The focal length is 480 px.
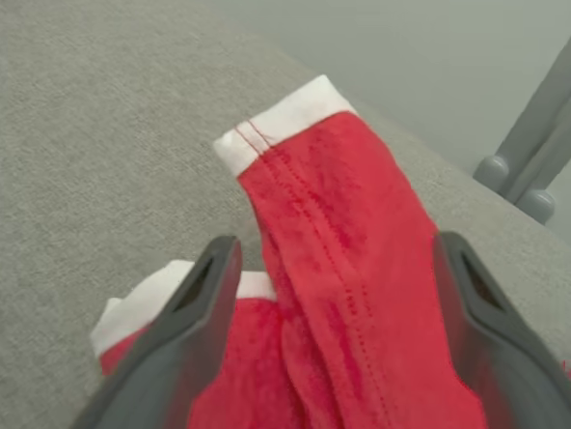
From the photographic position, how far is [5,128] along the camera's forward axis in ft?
0.769

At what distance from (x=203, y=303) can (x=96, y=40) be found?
0.917ft

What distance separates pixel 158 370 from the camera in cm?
7.5

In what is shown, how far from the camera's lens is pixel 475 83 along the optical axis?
58.0cm

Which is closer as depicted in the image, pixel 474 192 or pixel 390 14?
pixel 474 192

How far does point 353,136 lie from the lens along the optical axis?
16.1cm

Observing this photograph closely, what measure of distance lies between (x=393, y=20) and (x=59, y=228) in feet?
1.790

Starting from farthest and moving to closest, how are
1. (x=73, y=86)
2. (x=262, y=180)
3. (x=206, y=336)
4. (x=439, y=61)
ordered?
(x=439, y=61) → (x=73, y=86) → (x=262, y=180) → (x=206, y=336)

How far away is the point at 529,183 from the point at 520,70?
0.140 m

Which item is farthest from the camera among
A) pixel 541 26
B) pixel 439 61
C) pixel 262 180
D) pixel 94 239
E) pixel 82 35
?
pixel 439 61

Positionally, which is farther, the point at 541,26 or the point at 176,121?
the point at 541,26

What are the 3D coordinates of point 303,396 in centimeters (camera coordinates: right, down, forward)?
(0.5, 4.9, 12.8)

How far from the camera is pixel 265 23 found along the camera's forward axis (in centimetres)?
75.8

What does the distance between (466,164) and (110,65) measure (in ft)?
1.614

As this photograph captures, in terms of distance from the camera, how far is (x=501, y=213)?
0.298 meters

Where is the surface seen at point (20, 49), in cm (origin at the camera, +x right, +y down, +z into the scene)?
(-15.4, -9.6, 28.3)

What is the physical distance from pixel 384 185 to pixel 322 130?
1.11 inches

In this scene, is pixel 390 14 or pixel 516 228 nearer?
pixel 516 228

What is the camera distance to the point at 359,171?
0.155 m

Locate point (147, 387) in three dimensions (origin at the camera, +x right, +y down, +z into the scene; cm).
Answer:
(-2.0, 2.6, 7.2)

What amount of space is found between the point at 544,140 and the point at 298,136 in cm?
50.2

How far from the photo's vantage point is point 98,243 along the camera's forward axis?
0.199 m

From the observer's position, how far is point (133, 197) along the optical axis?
221mm
